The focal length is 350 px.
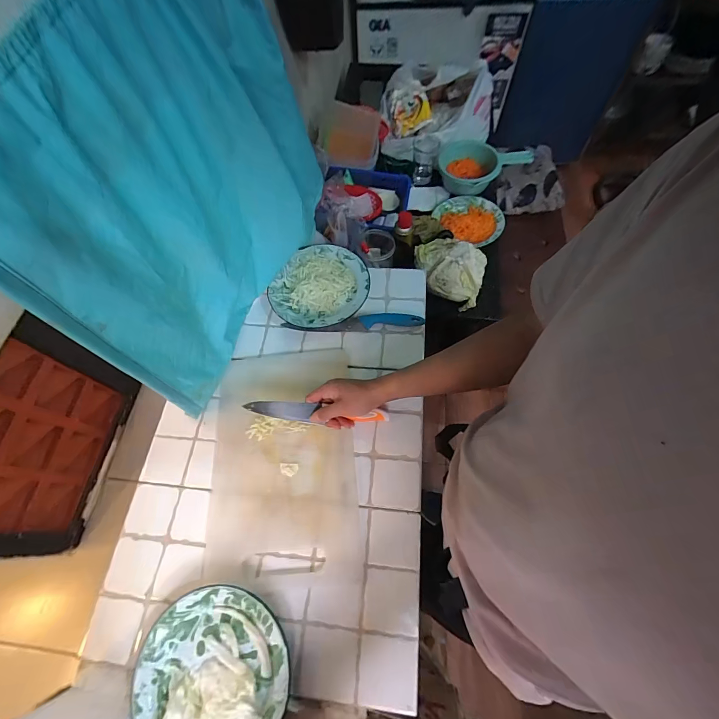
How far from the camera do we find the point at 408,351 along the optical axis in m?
0.688

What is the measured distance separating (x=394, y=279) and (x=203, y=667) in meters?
0.726

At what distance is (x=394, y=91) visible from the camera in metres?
1.188

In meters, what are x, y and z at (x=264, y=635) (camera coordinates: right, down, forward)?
(-0.135, 0.392, 0.493)

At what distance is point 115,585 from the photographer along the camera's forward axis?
54.3 cm

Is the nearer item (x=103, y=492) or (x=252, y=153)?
(x=252, y=153)

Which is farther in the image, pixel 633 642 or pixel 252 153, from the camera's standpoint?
pixel 252 153

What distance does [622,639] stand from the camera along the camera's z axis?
19.6cm

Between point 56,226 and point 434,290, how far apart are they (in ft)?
2.361

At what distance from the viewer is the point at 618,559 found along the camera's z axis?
20.4 centimetres

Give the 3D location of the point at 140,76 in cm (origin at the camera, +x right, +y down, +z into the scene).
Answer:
(-24.8, -32.0, 39.1)

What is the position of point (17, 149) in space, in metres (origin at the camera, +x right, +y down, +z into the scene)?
(-0.275, -0.168, 0.278)

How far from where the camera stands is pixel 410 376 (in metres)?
0.532

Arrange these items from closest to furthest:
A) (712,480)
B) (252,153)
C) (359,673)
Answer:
(712,480) → (359,673) → (252,153)

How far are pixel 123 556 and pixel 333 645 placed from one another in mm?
364

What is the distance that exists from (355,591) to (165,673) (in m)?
0.283

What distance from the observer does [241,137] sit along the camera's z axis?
0.564 m

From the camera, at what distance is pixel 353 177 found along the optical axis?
3.347 ft

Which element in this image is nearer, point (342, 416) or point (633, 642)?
point (633, 642)

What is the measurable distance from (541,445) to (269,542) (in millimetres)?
456

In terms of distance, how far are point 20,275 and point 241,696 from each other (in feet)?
1.809

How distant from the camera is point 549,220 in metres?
1.460

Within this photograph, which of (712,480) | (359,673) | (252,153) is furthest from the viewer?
(252,153)
